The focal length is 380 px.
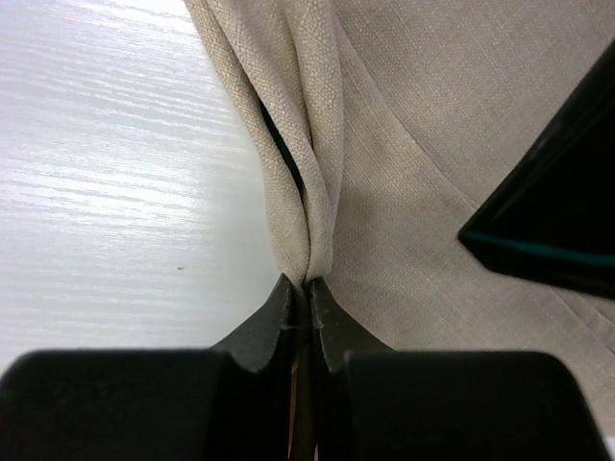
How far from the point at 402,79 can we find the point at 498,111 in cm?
4.1

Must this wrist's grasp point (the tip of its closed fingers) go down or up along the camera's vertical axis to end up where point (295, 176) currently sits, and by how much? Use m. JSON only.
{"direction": "up", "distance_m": 0.041}

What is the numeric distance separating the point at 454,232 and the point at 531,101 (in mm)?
59

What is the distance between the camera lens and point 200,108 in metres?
0.133

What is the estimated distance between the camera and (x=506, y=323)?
0.172 meters

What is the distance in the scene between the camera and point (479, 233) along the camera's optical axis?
84mm

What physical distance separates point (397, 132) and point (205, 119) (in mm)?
71

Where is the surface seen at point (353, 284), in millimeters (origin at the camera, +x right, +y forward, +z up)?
(20, 157, -22)

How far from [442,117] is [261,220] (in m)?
0.080

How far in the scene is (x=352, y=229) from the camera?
151 millimetres

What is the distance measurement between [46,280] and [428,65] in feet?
0.538

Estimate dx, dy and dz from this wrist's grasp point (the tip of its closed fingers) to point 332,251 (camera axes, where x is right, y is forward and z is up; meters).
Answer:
(0.012, 0.002, 0.013)

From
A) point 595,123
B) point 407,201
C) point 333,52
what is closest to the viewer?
point 595,123

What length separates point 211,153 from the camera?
13.7 cm

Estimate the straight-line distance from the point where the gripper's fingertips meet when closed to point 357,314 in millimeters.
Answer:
31

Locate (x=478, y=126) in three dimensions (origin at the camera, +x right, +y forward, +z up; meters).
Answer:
(0.067, 0.145, 0.041)

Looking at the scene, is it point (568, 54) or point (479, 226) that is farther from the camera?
point (568, 54)

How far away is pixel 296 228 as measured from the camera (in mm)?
145

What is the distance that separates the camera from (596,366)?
184 millimetres

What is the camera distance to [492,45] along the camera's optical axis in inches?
5.40

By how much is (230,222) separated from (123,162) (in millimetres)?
43

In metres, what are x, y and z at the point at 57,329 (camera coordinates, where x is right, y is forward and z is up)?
(-0.099, 0.147, -0.039)

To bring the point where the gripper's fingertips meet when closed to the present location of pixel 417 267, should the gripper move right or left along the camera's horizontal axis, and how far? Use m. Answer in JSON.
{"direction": "right", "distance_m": 0.049}

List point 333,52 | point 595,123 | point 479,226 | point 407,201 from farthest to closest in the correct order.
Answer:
point 407,201
point 333,52
point 479,226
point 595,123

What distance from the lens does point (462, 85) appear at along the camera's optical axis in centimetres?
14.0

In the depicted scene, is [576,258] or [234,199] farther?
[234,199]
